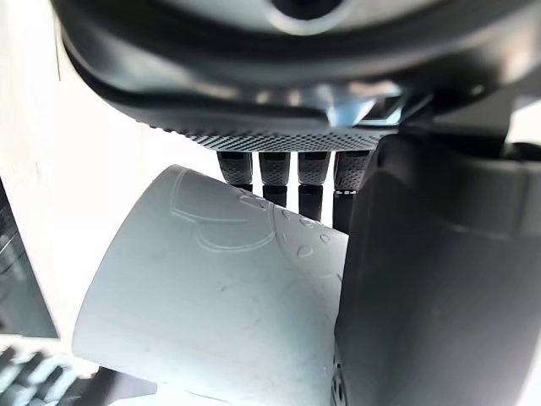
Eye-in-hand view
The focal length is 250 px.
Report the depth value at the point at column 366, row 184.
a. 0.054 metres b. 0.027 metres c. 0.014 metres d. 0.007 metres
a.
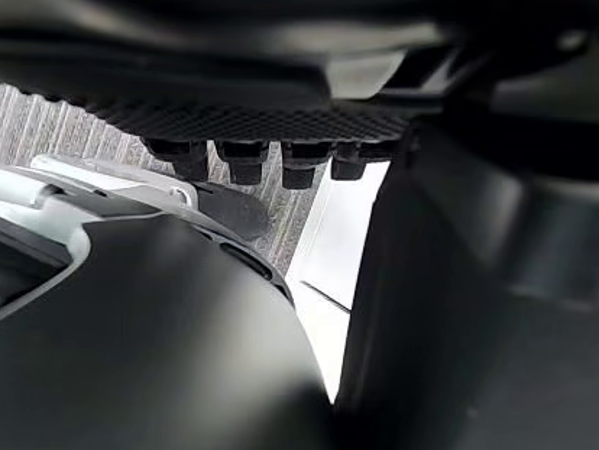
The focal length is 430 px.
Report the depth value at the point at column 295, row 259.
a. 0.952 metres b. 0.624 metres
b.
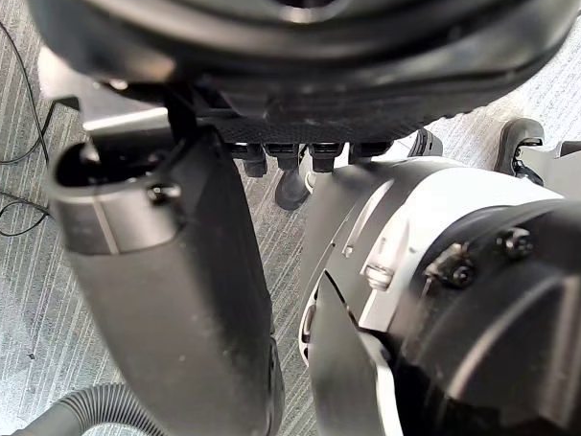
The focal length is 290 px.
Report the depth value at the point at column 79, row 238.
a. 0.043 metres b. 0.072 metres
a.
